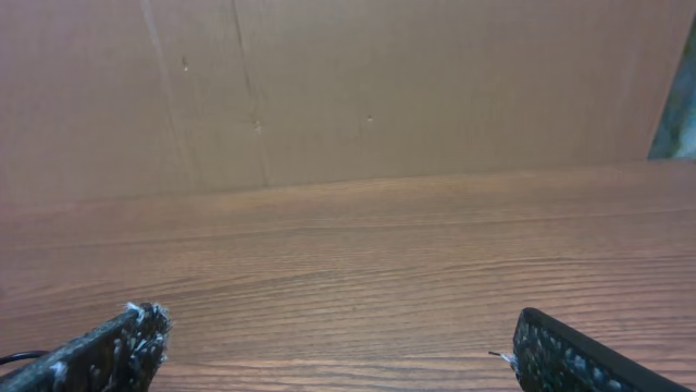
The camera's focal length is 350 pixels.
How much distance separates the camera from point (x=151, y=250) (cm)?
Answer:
48.8 centimeters
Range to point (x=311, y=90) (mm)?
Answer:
576 millimeters
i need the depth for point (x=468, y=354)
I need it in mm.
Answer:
290 millimeters
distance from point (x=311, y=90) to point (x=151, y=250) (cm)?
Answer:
33.9 centimeters
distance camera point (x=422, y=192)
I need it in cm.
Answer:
56.5 centimeters
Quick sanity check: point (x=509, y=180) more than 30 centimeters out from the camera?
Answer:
yes
